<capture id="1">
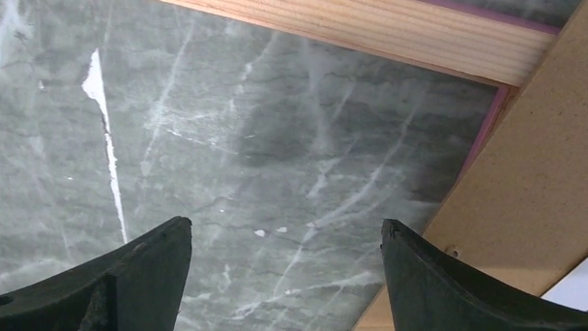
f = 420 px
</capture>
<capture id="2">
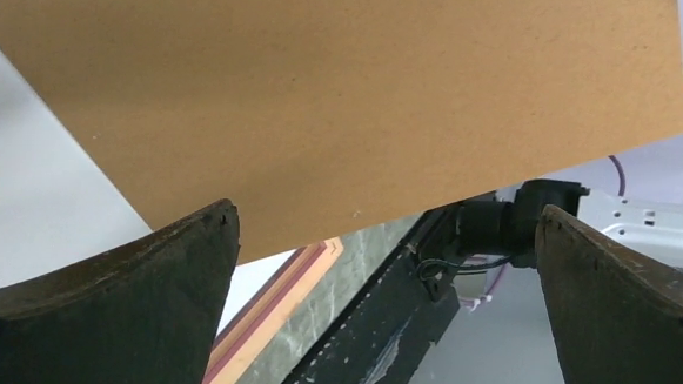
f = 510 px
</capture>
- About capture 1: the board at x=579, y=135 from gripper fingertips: 10 cm
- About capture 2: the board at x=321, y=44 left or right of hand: Left
